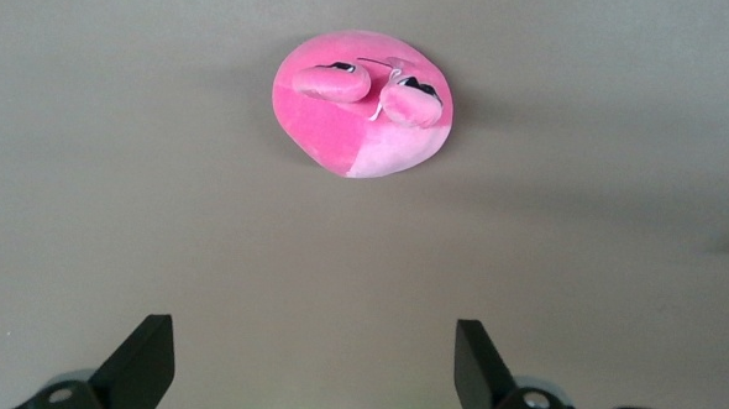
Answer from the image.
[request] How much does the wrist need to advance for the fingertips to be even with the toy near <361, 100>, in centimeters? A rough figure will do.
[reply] 25 centimeters
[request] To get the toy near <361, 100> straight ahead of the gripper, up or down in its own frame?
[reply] up
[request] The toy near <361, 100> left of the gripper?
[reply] no
